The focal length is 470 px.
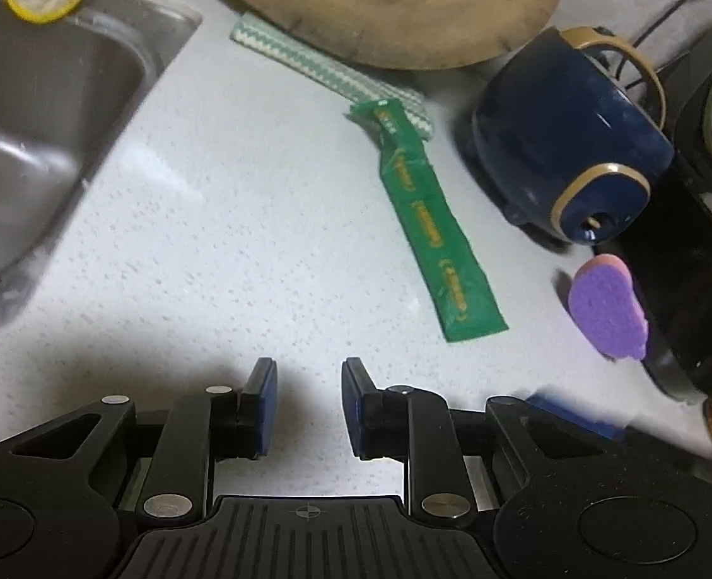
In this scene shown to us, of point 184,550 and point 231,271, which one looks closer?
point 184,550

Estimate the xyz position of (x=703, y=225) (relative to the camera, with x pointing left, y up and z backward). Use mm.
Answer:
(-415, 65, -443)

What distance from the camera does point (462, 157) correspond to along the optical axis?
52.2cm

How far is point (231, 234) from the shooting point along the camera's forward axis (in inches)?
10.48

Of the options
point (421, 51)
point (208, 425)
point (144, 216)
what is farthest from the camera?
point (421, 51)

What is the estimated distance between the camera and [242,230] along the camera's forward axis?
0.896 feet

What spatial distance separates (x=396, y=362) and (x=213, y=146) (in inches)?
7.36

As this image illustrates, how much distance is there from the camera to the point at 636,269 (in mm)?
517

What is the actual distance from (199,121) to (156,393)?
8.10 inches

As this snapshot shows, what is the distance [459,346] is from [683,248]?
14.20 inches

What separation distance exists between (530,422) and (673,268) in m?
0.52

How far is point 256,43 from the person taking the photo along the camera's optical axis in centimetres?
40.8

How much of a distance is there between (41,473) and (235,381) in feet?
0.51

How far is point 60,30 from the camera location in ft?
1.12

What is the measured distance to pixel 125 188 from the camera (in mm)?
239

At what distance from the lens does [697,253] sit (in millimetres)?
445

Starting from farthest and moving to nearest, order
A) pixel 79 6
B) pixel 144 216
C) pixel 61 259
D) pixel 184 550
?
pixel 79 6, pixel 144 216, pixel 61 259, pixel 184 550

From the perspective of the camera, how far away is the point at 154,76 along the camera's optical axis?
33.7 cm

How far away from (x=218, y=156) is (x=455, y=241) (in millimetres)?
180

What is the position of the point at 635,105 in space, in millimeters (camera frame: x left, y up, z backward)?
(-267, 164, -361)

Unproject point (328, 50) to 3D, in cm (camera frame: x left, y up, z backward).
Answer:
(2.5, 25.5, -45.9)

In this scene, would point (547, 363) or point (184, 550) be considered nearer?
point (184, 550)

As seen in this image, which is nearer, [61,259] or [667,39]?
[61,259]
